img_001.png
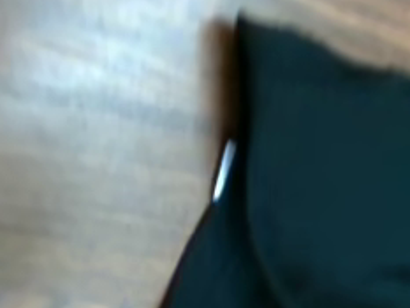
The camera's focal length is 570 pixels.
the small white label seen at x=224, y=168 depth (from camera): 0.265 m
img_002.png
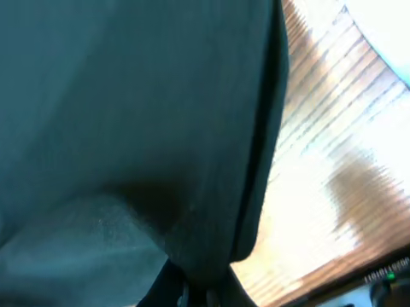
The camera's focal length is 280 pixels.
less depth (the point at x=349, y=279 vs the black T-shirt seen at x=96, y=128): the point at x=349, y=279
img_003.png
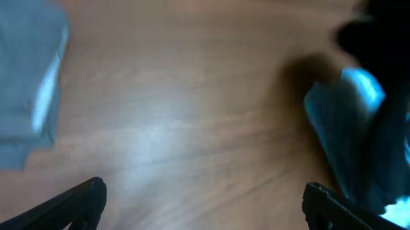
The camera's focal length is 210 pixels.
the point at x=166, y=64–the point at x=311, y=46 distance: 0.529 m
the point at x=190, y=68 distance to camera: 0.516 m
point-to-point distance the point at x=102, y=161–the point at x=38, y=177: 0.099 m
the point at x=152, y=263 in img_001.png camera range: 0.260 m
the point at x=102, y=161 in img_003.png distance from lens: 0.389 m
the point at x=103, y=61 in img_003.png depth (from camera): 0.440 m
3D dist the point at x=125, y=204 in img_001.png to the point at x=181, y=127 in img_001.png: 0.042 m
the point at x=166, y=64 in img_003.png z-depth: 0.494 m
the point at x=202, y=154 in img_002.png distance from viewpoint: 0.290 m
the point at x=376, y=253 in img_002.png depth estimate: 0.257 m
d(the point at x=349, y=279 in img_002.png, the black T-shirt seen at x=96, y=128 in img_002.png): 0.310 m
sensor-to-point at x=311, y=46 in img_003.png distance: 0.724 m
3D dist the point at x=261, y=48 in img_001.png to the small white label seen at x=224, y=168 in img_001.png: 0.055 m
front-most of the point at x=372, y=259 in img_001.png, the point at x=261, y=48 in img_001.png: the point at x=261, y=48 in img_001.png
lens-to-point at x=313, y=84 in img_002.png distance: 0.232 m
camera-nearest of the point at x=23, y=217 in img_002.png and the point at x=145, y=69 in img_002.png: the point at x=145, y=69 in img_002.png
